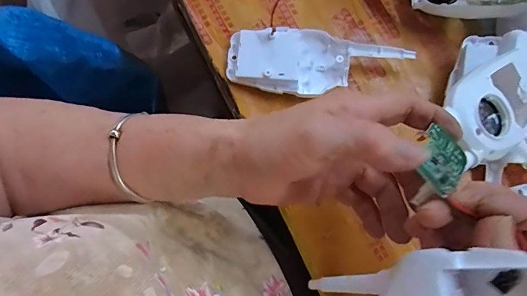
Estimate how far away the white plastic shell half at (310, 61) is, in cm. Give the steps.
Edges: (230, 42), (416, 57)
Physical size ≈ 17.2 cm
Size in pixels = sqrt((416 - 230)^2 + (57 - 42)^2) = 187 px
Focal length ≈ 370 px
Depth = focal length * physical size / size in pixels = 370 * 17.2 / 187 = 34.0 cm
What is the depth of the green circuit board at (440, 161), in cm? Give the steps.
Edges: (426, 131), (463, 172)
Physical size ≈ 3.3 cm
Size in pixels = sqrt((463 - 426)^2 + (172 - 131)^2) = 55 px
Depth = focal length * physical size / size in pixels = 370 * 3.3 / 55 = 22.2 cm
